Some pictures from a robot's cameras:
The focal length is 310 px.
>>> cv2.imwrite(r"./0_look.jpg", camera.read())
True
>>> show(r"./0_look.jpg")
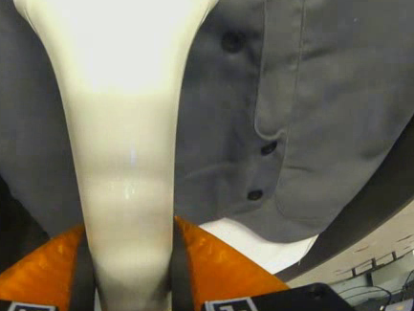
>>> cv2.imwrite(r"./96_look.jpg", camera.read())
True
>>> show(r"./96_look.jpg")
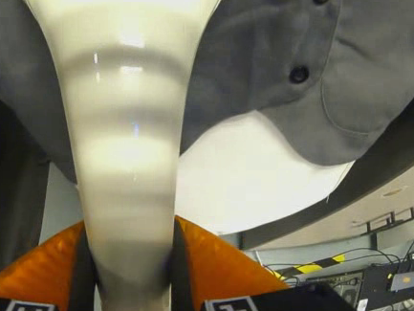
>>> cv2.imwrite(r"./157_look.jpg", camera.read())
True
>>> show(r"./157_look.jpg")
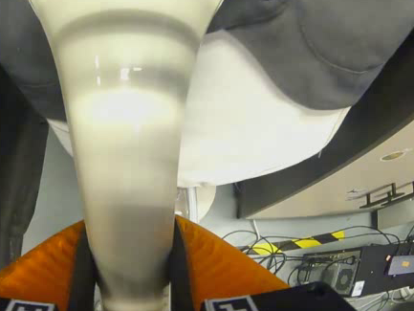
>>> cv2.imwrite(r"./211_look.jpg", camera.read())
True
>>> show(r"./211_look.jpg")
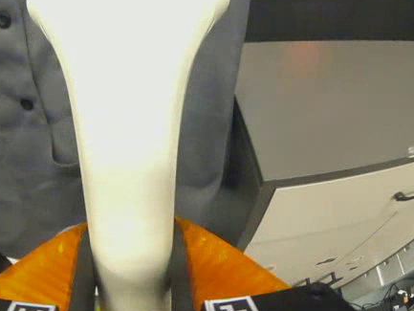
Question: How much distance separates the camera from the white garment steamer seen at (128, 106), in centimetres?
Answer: Roughly 10.5 centimeters.

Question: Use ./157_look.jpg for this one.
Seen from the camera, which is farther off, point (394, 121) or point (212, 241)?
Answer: Point (394, 121).

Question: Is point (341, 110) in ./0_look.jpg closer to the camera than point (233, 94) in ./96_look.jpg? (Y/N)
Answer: N.

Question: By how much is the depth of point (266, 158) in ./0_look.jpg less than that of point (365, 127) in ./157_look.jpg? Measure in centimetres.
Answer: 10.5 centimeters.

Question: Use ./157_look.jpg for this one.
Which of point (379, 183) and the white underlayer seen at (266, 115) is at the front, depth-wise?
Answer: The white underlayer seen at (266, 115).

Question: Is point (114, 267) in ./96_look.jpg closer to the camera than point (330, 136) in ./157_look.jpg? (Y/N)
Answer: Y.

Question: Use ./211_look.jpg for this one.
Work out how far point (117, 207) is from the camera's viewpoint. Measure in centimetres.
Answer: Roughly 10.9 centimeters.

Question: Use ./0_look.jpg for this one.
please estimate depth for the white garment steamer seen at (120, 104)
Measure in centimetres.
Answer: Roughly 10.2 centimeters.

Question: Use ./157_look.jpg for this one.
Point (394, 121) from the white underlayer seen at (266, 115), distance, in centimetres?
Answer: Roughly 17.4 centimeters.

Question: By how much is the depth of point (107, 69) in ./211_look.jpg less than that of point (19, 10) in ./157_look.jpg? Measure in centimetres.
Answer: 7.9 centimeters.

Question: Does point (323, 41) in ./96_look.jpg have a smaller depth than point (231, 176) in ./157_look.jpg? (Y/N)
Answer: Y.

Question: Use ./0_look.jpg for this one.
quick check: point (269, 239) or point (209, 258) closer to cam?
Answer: Point (209, 258).

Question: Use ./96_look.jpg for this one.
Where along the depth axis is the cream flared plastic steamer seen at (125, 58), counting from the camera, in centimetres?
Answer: Roughly 10.0 centimeters.

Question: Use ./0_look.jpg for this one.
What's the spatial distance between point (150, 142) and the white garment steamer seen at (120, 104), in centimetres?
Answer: Roughly 1.9 centimeters.

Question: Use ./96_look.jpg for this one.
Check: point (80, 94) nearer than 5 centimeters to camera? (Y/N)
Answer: N.

